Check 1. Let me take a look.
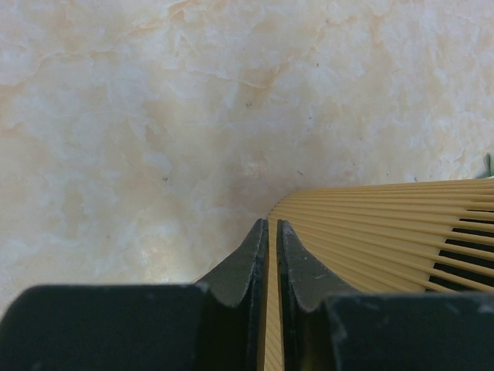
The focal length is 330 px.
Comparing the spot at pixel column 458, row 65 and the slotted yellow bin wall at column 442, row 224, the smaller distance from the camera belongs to the slotted yellow bin wall at column 442, row 224.
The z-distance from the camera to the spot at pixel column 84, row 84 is 26.5 cm.
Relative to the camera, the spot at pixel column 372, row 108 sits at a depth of 35.9 cm.
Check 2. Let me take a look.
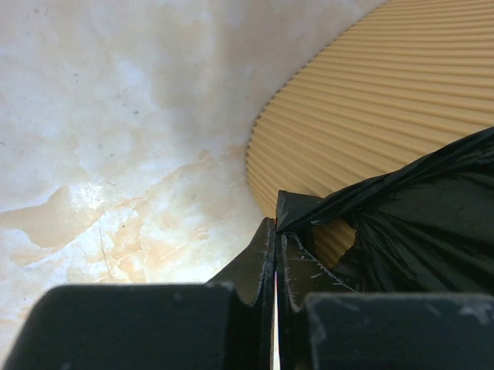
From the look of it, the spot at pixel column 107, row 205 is 17.8 cm from the camera.
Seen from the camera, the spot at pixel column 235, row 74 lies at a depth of 18.1 cm.
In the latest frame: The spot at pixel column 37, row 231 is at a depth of 16.8 cm.
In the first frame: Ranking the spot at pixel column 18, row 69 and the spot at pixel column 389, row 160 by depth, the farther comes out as the spot at pixel column 389, row 160.
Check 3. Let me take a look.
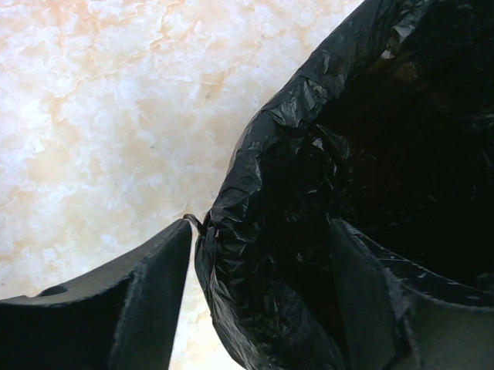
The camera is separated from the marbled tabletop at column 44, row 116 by 41.3 cm.
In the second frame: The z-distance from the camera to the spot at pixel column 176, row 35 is 16.0 cm.
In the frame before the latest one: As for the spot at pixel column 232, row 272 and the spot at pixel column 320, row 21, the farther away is the spot at pixel column 320, row 21.
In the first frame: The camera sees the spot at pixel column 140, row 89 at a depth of 27.8 cm.
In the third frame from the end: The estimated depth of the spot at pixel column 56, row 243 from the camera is 26.3 cm.
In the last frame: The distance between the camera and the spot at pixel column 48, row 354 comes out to 5.8 cm.
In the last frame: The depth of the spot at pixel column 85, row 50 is 43.3 cm.
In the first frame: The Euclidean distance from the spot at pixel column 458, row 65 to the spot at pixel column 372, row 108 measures 15.3 cm.
